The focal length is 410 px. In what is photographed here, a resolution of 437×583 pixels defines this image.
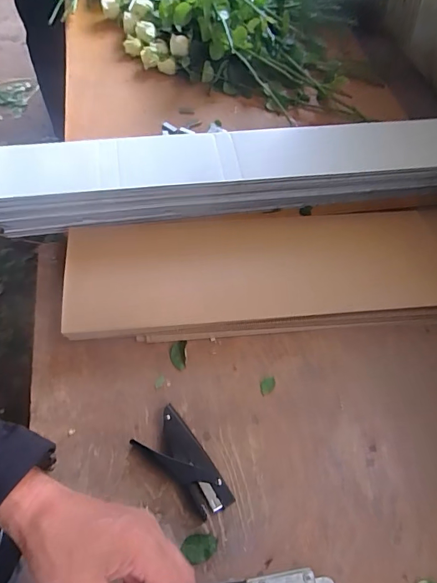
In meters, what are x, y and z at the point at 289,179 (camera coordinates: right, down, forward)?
(0.124, -0.193, 0.724)

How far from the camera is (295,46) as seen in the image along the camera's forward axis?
1.07 meters

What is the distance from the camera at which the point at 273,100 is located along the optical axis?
99.9 cm

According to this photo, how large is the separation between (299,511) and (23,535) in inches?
14.62

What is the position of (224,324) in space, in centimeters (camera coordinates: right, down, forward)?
(0.9, 5.4, 64.2)

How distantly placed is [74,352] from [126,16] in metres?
0.89

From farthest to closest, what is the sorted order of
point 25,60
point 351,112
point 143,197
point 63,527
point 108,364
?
1. point 25,60
2. point 351,112
3. point 143,197
4. point 108,364
5. point 63,527

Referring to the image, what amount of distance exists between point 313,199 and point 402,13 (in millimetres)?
732

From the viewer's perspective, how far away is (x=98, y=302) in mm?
648

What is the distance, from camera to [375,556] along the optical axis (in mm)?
499

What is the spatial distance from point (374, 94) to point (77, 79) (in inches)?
28.52

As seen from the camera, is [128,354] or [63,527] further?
[128,354]

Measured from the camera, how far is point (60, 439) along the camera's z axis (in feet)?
1.82

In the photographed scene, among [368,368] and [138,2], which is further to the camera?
[138,2]

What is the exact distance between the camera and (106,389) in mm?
600

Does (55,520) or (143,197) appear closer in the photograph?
(55,520)

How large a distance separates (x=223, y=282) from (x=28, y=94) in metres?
1.87

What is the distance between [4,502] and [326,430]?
1.447ft

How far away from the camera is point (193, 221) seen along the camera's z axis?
0.76 m

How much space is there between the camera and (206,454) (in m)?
0.54

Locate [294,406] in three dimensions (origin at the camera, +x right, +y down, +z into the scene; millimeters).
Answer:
(113, 174, 602)

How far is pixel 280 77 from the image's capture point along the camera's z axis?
103.5 centimetres

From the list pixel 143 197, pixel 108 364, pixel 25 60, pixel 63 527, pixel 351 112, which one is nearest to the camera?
pixel 63 527
